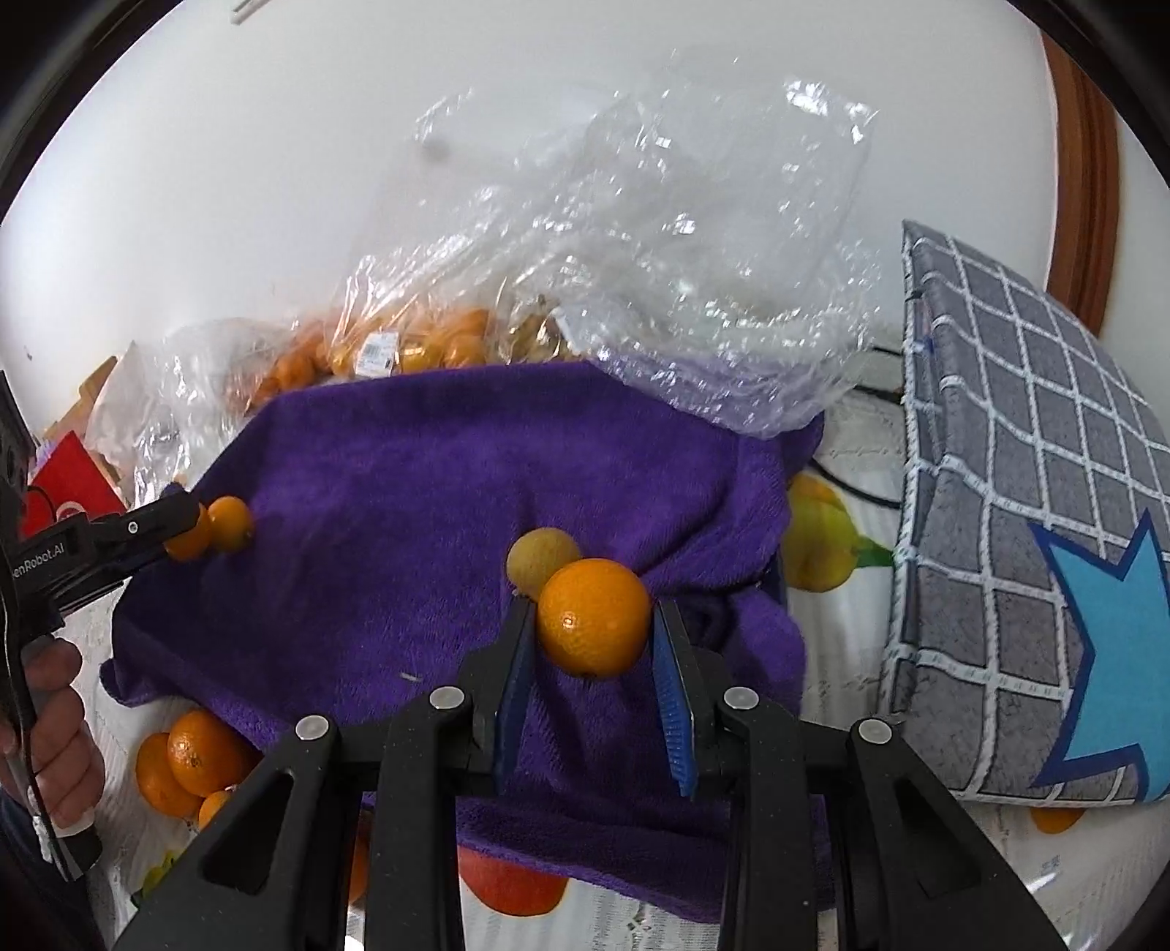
To get the woven-looking checked grey cushion near (956, 668) over to the round orange citrus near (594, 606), would it have to go right or left in the image?
=> left
Estimate the width of the round orange citrus: is it below 6 centimetres? Yes or no?
=> yes
